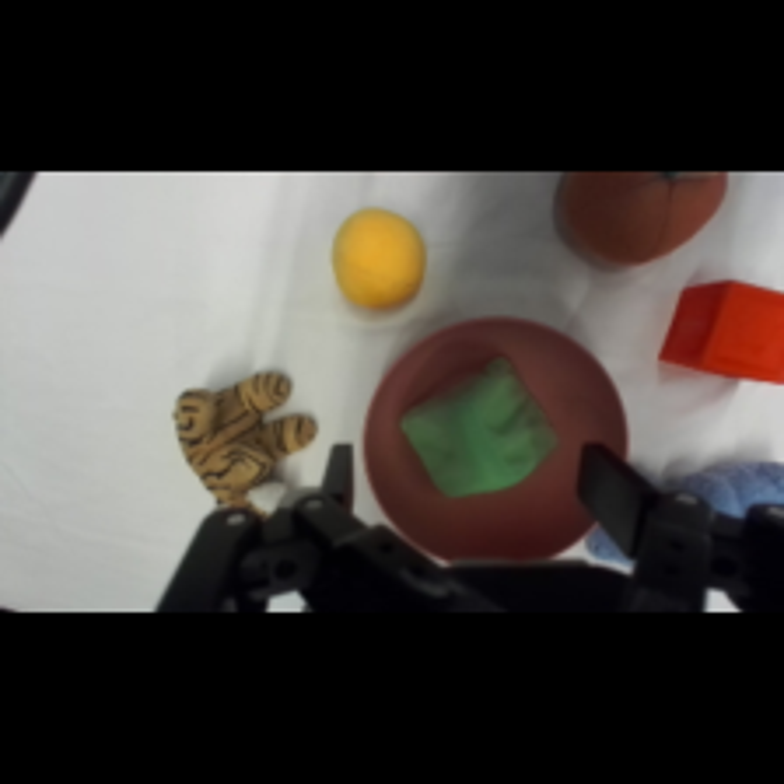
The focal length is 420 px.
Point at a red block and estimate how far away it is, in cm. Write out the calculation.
Position in the image: (729, 330)
Edges: (720, 372), (740, 283)
Size in the image = √((740 - 720)² + (372 - 283)²) = 91 px
True size ≈ 5.8 cm
Distance from the camera = focal length · true size / size in the image = 420 · 5.8 / 91 = 26.8 cm
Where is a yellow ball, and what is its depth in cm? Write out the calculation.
Position in the image: (379, 260)
Edges: (379, 211), (379, 309)
Size in the image = 309 - 211 = 98 px
True size ≈ 6.3 cm
Distance from the camera = focal length · true size / size in the image = 420 · 6.3 / 98 = 27.0 cm
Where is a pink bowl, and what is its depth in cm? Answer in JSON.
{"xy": [407, 484], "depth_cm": 32.6}
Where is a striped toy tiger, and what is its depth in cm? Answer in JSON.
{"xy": [236, 435], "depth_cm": 32.3}
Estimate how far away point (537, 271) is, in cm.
33.0
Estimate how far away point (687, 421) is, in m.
0.34
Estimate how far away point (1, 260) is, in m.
0.36
